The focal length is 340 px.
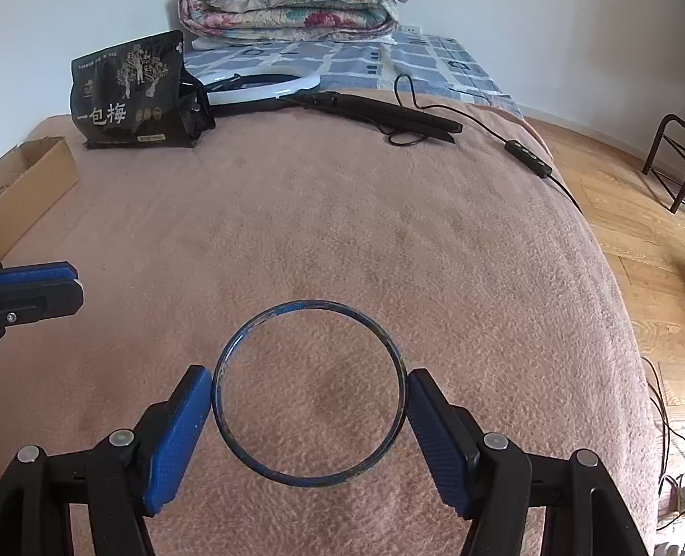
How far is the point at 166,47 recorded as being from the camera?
0.988 feet

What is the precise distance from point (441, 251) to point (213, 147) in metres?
0.289

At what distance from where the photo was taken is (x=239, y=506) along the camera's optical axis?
5.34 inches

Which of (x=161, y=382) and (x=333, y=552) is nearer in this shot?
(x=333, y=552)

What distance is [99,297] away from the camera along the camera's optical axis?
0.214 meters

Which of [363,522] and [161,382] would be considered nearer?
[363,522]

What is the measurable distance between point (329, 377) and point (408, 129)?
32.8cm

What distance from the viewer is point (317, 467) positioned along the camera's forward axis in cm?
15.2

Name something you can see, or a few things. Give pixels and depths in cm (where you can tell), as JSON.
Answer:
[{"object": "thin dark blue bangle", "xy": [274, 469]}, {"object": "white ring light", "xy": [263, 91]}, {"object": "cardboard jewelry box", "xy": [27, 182], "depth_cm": 25.1}]

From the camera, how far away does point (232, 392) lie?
0.177 metres

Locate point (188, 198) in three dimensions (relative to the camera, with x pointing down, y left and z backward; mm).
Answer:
(-76, 145, -296)

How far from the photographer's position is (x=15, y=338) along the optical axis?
0.180 meters

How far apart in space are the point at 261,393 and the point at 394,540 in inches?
4.19

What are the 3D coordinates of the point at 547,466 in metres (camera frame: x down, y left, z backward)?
(0.047, -0.054, -0.067)

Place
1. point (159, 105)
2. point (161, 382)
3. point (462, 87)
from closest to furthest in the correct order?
point (161, 382)
point (159, 105)
point (462, 87)

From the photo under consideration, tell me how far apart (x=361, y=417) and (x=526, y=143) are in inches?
17.15

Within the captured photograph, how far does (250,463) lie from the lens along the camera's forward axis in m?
0.100

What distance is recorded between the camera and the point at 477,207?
0.294m
